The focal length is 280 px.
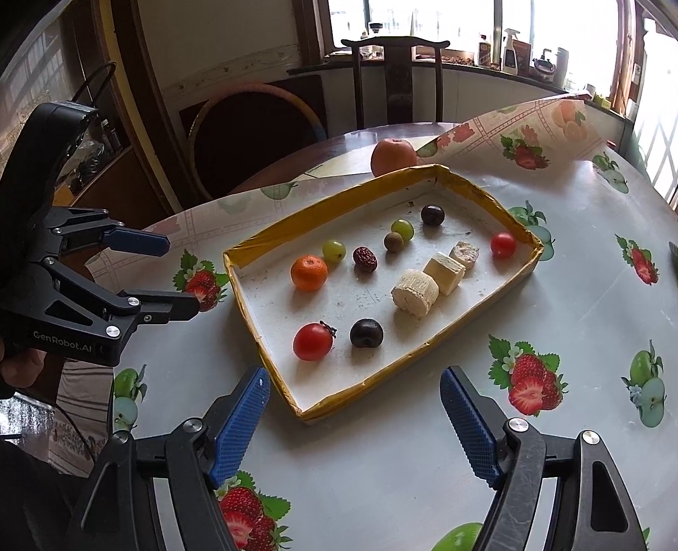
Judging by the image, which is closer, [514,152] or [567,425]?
[567,425]

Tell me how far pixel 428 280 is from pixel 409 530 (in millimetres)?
204

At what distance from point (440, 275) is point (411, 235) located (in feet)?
0.239

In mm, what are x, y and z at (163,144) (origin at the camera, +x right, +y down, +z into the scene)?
(-894, -675, 1099)

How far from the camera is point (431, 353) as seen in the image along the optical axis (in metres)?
0.224

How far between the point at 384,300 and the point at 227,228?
0.737 ft

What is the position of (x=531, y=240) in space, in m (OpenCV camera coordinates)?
(0.210, -0.043, 0.254)

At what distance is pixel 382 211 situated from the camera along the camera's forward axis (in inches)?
13.77

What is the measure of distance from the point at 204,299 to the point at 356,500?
26.6 centimetres

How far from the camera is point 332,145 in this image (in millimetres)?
602

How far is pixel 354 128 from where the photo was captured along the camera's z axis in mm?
1197

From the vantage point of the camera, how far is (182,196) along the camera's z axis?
1.359 meters

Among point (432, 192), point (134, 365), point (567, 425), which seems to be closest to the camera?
point (567, 425)

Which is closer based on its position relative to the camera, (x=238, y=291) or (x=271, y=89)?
(x=238, y=291)

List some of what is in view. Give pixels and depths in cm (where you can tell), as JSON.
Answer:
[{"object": "apple", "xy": [394, 158], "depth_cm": 36.8}, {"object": "tangerine", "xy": [309, 273], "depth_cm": 26.1}, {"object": "shallow yellow-rimmed tray", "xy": [274, 373]}]

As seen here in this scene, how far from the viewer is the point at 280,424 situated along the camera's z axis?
7.65 inches

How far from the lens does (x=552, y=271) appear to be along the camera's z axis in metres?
0.255

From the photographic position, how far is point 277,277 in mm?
297
